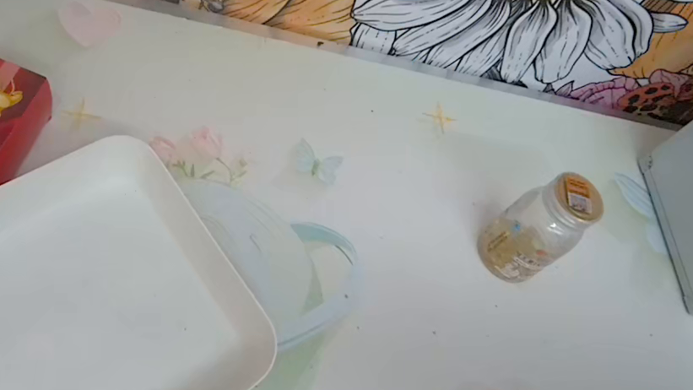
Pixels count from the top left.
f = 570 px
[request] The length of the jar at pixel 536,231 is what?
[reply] 10.1 centimeters
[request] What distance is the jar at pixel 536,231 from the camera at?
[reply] 43.0 centimeters
